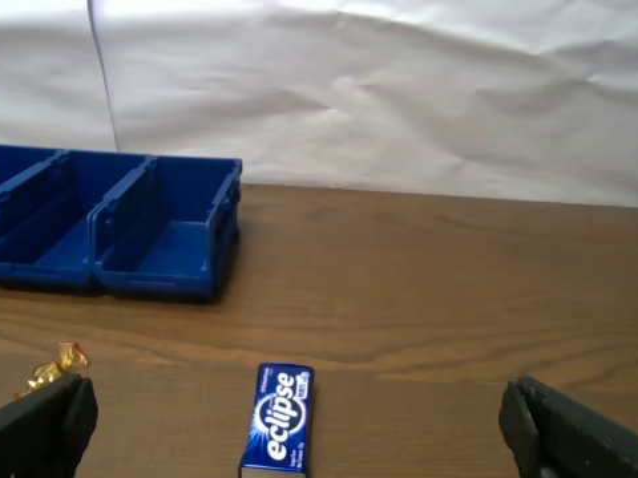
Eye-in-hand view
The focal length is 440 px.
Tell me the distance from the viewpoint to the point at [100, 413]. about 27.9 cm
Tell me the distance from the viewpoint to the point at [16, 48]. about 52.8 cm
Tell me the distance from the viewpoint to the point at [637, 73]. about 54.0 cm
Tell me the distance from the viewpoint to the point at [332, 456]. about 26.7 cm
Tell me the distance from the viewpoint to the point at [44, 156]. about 47.1 cm
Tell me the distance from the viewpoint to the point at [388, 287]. about 42.7 cm
